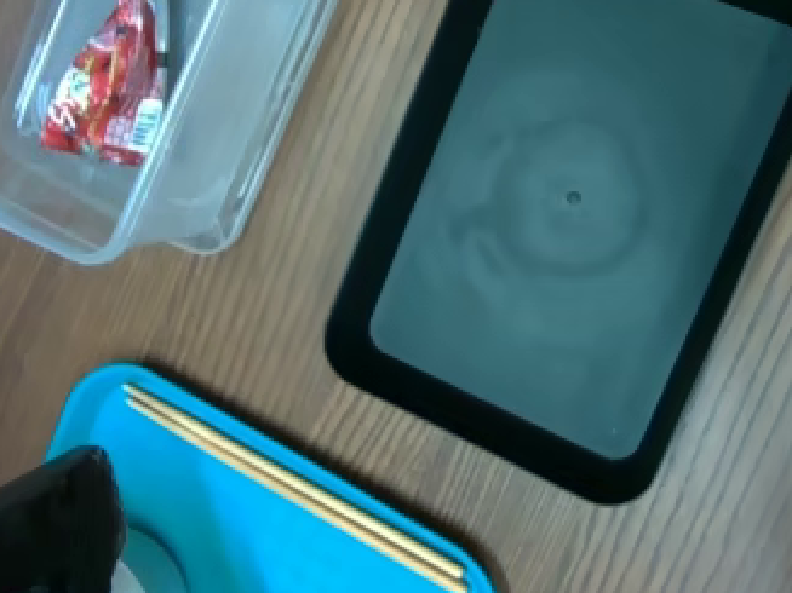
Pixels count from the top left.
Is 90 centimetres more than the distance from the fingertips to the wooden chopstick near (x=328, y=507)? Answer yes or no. yes
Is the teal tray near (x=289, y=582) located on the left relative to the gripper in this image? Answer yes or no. yes
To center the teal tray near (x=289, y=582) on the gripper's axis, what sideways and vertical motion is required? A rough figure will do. In gripper coordinates, pointing the fingers straight at the teal tray near (x=289, y=582) calls for a shift of 12 centimetres left and 33 centimetres down.
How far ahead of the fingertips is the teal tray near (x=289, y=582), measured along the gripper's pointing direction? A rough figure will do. Something like 26 centimetres.
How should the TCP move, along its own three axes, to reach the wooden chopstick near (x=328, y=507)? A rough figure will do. You'd move 10 centimetres left, 28 centimetres down and 27 centimetres forward.
